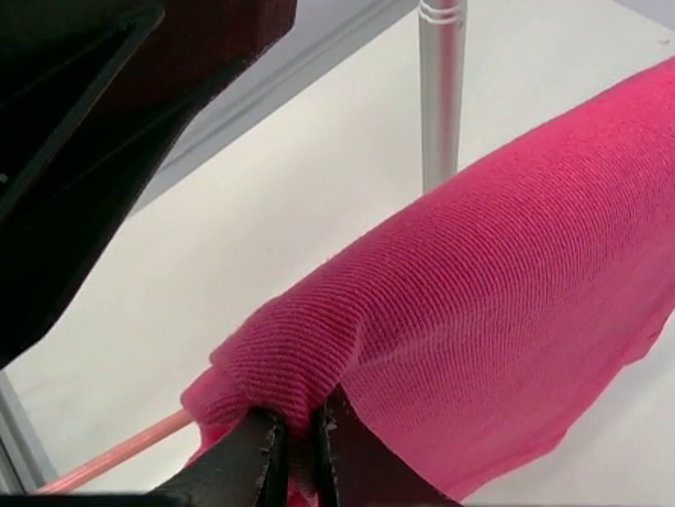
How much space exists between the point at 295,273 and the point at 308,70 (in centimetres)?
27.6

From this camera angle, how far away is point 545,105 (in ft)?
1.917

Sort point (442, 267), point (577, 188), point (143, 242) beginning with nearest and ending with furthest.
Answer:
point (442, 267)
point (577, 188)
point (143, 242)

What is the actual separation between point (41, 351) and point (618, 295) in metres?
0.511

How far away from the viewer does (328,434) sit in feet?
0.324

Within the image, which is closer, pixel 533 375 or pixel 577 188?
pixel 577 188

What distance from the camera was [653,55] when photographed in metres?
0.592

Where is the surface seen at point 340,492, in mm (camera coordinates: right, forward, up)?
(0, 75, -31)

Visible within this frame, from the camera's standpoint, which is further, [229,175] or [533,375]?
[229,175]

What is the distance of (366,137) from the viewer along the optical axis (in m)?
0.604

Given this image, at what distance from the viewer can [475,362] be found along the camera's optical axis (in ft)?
0.536

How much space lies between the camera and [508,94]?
1.966 feet

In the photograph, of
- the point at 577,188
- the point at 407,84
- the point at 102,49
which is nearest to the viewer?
the point at 102,49

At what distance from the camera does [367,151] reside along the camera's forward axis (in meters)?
0.594

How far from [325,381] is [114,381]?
1.467 ft

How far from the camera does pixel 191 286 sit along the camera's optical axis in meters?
0.549

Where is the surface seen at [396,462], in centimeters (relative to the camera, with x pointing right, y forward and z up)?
(0.9, 8.8, -3.2)

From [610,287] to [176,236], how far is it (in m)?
0.465

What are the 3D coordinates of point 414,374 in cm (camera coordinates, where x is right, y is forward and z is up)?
(1.9, 14.7, -3.0)

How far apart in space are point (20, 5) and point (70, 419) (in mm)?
508

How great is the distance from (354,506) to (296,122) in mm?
589

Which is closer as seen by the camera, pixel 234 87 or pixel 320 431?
pixel 320 431

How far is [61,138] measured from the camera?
75 mm
